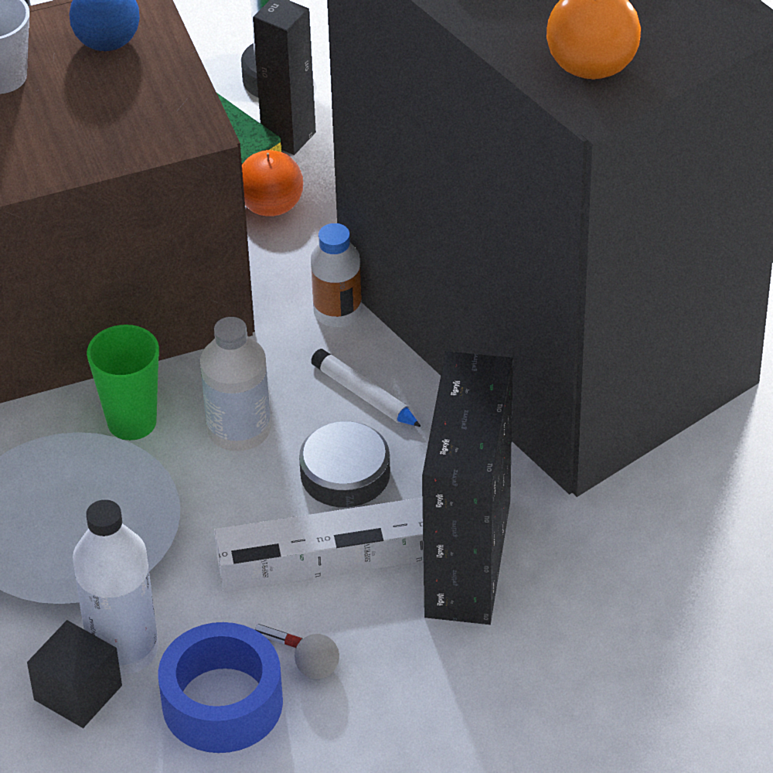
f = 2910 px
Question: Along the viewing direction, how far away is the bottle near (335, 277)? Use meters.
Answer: about 2.83 m

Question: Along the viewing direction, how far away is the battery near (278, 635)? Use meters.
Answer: about 2.61 m

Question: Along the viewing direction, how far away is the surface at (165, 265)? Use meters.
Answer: about 2.77 m

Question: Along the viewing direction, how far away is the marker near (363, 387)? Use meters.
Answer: about 2.80 m

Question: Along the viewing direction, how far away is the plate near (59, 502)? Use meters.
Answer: about 2.73 m

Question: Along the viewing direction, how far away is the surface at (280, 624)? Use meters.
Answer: about 2.63 m

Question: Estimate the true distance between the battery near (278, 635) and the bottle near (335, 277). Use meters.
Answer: about 0.40 m

